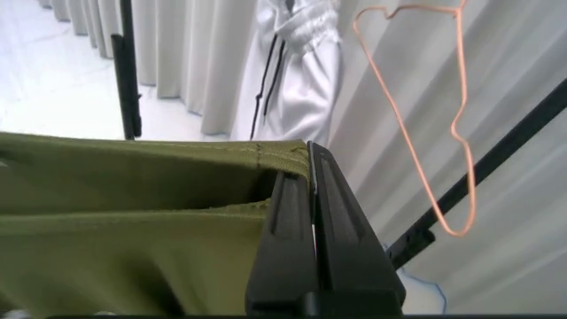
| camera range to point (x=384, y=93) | 98.7 centimeters. |
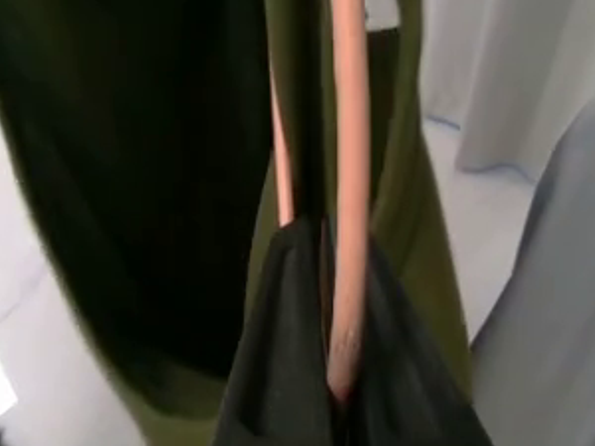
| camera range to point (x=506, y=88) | 136.2 centimeters. |
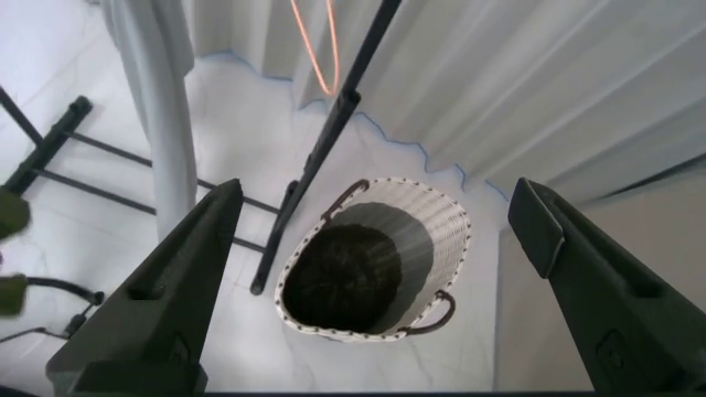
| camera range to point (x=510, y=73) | 109.0 centimeters. |
